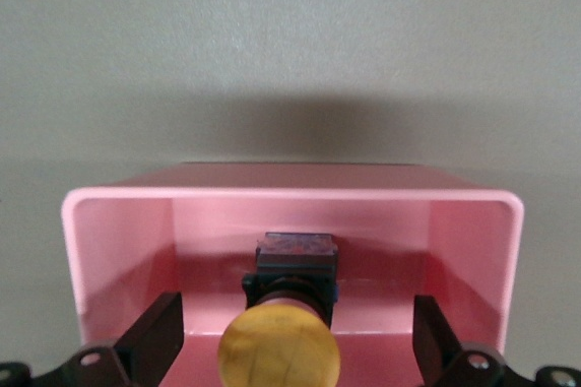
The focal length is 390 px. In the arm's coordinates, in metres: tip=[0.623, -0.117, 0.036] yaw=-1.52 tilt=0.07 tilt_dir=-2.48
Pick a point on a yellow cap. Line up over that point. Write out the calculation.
Yellow cap: at (278, 350)
Going straight down, the gripper lands at: (301, 305)
Offset right in the picture ~ -0.007 m
Offset up in the picture ~ 0.009 m (measured in the arm's xy plane; from this camera angle, the point appears below the landing spot)
Picture right, in the arm's axes = (cos(yaw), sin(yaw)) = (cos(-1.52), sin(-1.52)) = (0.051, -0.999)
Picture up, in the arm's axes = (-sin(yaw), cos(yaw)) = (0.999, 0.051)
Move = offset right * picture right + offset up * picture up = -0.007 * (0.051, -0.999) + 0.009 * (0.999, 0.051) = (0.009, 0.007) m
Goal = tip + move = (0.623, -0.117) + (0.009, 0.007) = (0.632, -0.110) m
Distance to move = sqrt(0.009**2 + 0.007**2) = 0.011 m
Lined up to begin with (within 0.02 m)? 0.011 < 0.02, so yes
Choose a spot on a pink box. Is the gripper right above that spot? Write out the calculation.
Pink box: at (418, 231)
Going straight down, the gripper lands at: (301, 305)
Offset right in the picture ~ 0.060 m
Offset up in the picture ~ 0.017 m
Picture right, in the arm's axes = (cos(yaw), sin(yaw)) = (cos(-1.52), sin(-1.52)) = (0.051, -0.999)
Picture up, in the arm's axes = (-sin(yaw), cos(yaw)) = (0.999, 0.051)
Move = offset right * picture right + offset up * picture up = 0.060 * (0.051, -0.999) + 0.017 * (0.999, 0.051) = (0.020, -0.059) m
Goal = tip + move = (0.623, -0.117) + (0.020, -0.059) = (0.643, -0.176) m
Distance to move = sqrt(0.020**2 + (-0.059)**2) = 0.062 m
Lined up (within 0.02 m)? 0.062 >= 0.02, so no
